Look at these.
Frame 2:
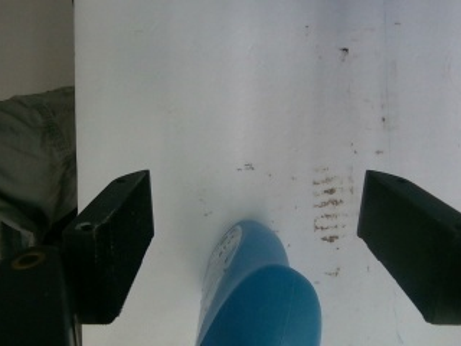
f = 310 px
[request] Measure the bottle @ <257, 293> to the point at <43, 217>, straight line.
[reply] approx. 35.7 cm
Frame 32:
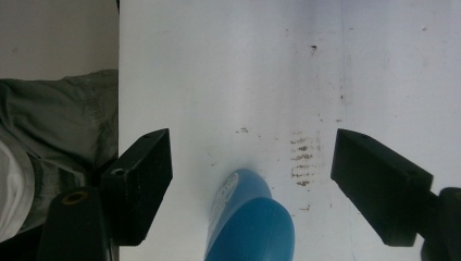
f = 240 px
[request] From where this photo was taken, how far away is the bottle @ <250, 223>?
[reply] approx. 15.1 cm
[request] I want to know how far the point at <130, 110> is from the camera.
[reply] approx. 30.1 cm
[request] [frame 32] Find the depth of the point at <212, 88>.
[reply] approx. 30.4 cm
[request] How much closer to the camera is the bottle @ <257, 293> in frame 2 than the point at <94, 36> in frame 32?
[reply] 79.8 cm
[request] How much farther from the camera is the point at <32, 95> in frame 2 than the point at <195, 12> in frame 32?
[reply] 9.6 cm
